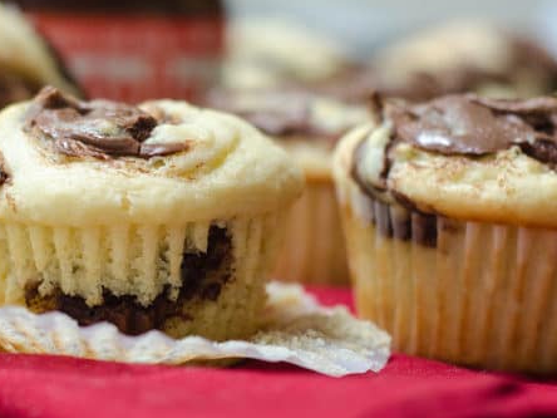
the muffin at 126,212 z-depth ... 29.7 centimeters
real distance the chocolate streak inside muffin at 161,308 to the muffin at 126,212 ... 2.3 centimeters
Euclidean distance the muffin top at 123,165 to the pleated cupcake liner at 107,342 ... 3.5 centimeters
